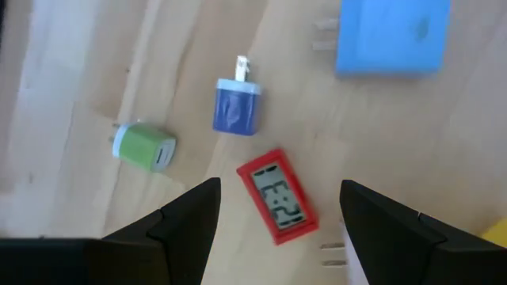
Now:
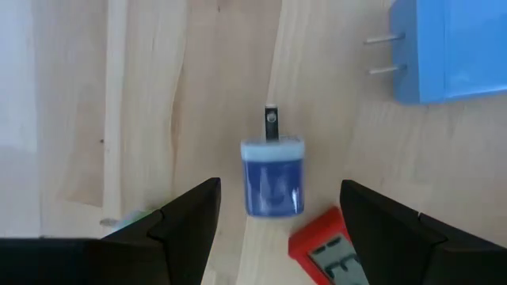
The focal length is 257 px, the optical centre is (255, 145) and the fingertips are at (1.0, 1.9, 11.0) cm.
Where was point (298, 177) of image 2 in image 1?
[252, 108]
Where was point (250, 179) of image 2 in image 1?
[220, 101]
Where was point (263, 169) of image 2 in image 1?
[229, 96]
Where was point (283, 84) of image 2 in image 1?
[259, 51]
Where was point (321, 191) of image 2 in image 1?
[272, 134]
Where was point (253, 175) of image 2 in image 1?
[222, 98]
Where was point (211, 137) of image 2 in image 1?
[204, 80]
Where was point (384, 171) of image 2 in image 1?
[319, 126]
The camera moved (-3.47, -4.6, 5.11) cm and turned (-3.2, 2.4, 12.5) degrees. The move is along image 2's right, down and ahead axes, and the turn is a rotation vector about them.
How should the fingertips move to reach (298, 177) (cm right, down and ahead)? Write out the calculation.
In image 1: (252, 108)
Lens distortion: small
With the camera's turn undone = (252, 108) rotated by (3.2, -2.4, -12.5) degrees = (232, 96)
Shift in y = 96 − 177 = -81 px
Pixels from centre = 96 − 145 = -49 px
Depth = (focal length × move down − pixels from centre × move ahead) / shift = (257 × (-4.6) − (-49) × 5.11) / (-81) = (-1182.2 − (-250.39)) / (-81) = -931.81 / (-81) = 11.5 cm
Right of the camera = (x − centre x) × depth / focal length = (298 − 255) × 11.5 / 257 = 1.9 cm
Down from the camera = (y − centre y) × depth / focal length = (177 − 145) × 11.5 / 257 = 1.4 cm
From the fingertips = (right, down, depth) − fingertips = (1.9, 1.4, 11.5) − (1.0, 1.9, 11.0) = (0.9, -0.5, 0.5) cm
Would the fingertips close on that exact spot? maybe
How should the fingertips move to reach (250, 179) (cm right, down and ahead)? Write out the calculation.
In image 1: (220, 101)
Lens distortion: small
With the camera's turn undone = (220, 101) rotated by (3.2, -2.4, -12.5) degrees = (198, 96)
Shift in y = 96 − 179 = -83 px
Pixels from centre = 96 − 145 = -49 px
Depth = (focal length × move down − pixels from centre × move ahead) / shift = (257 × (-4.6) − (-49) × 5.11) / (-83) = (-1182.2 − (-250.39)) / (-83) = -931.81 / (-83) = 11.2 cm
Right of the camera = (x − centre x) × depth / focal length = (250 − 255) × 11.2 / 257 = -0.2 cm
Down from the camera = (y − centre y) × depth / focal length = (179 − 145) × 11.2 / 257 = 1.5 cm
From the fingertips = (right, down, depth) − fingertips = (-0.2, 1.5, 11.2) − (1.0, 1.9, 11.0) = (-1.2, -0.4, 0.2) cm
Would the fingertips close on that exact spot? yes
